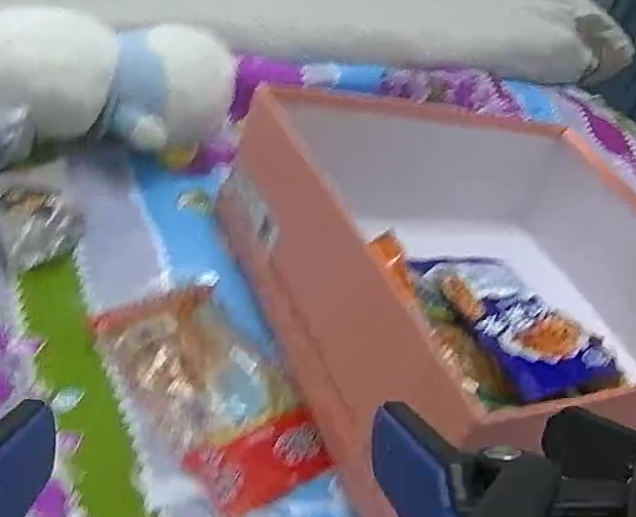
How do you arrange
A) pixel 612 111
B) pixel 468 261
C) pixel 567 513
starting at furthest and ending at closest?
pixel 612 111 > pixel 468 261 > pixel 567 513

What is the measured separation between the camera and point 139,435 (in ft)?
1.29

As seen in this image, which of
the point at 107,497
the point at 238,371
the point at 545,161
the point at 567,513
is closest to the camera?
the point at 567,513

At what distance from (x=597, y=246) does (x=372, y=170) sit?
0.761ft

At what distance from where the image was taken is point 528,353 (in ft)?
1.71

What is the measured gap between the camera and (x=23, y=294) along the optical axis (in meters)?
0.44

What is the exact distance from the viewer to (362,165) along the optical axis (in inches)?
24.02

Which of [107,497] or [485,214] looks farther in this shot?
[485,214]

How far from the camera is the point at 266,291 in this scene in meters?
0.50

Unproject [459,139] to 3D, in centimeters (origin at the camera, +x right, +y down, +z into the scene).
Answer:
(12.7, -10.4, 63.7)

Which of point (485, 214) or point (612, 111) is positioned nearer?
point (485, 214)

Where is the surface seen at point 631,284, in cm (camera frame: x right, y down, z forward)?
(28.8, 2.4, 62.5)

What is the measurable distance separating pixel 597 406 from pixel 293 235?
0.719 ft

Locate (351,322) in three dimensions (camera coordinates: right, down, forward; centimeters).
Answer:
(1.9, 3.6, 41.4)

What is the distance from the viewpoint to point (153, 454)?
0.39 meters

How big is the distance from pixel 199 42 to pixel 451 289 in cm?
28.7

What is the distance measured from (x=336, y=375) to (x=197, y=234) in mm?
182

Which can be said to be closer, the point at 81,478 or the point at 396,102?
the point at 81,478

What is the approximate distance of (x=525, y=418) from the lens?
33.2 cm

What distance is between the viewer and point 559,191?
2.283ft

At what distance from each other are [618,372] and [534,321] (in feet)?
0.33

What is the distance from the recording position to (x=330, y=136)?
1.893ft

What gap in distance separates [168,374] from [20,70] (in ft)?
0.82
